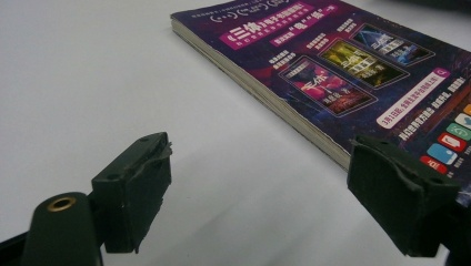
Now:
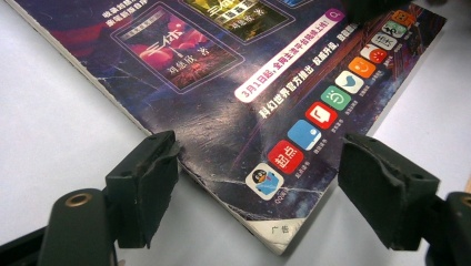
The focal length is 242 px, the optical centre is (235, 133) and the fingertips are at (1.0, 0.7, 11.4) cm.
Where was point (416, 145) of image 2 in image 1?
out of view
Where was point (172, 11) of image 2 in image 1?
[315, 62]
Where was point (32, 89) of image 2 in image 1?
[227, 106]
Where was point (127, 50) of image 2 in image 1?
[292, 84]
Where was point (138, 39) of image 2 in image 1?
[297, 78]
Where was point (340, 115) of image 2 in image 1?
[468, 144]
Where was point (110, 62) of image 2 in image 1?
[284, 91]
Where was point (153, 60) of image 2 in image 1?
[311, 93]
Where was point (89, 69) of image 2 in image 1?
[275, 93]
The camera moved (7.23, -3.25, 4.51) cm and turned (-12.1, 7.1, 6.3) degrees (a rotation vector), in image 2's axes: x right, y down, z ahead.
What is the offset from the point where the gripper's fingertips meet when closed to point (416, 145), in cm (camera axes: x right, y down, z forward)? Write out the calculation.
Match in image 1: out of view, so can't triangulate
Depth by eye ≈ 12.1 cm
Right of the camera = (x - centre x) · depth / focal length = (416 - 235) · 12.1 / 242 = 9.0 cm
Down from the camera = (y - centre y) · depth / focal length = (145 - 133) · 12.1 / 242 = 0.6 cm
From the fingertips = (right, down, depth) - fingertips = (9.0, 0.6, 12.1) - (1.0, 0.7, 11.4) = (8.0, -0.1, 0.7) cm
If I closed now, would that point be between the fingertips? no
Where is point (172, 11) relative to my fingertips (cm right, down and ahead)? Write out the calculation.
Match in image 1: (315, 62)
Lens distortion: small
With the camera's turn undone = (315, 62) rotated by (12.1, -7.1, -6.3) degrees = (277, -2)
Shift in x = 277 - 172 = 105 px
Pixels from centre = 277 - 235 = 42 px
Depth = (focal length · move right - pixels from centre · move ahead) / shift = (242 · 7.23 - 42 · 4.51) / 105 = (1749.66 - 189.42) / 105 = 1560.24 / 105 = 14.9 cm
Right of the camera = (x - centre x) · depth / focal length = (172 - 235) · 14.9 / 242 = -3.9 cm
Down from the camera = (y - centre y) · depth / focal length = (11 - 133) · 14.9 / 242 = -7.5 cm
From the fingertips = (right, down, depth) - fingertips = (-3.9, -7.5, 14.9) - (1.0, 0.7, 11.4) = (-4.9, -8.2, 3.5) cm
If I closed now, would that point be between the fingertips? no
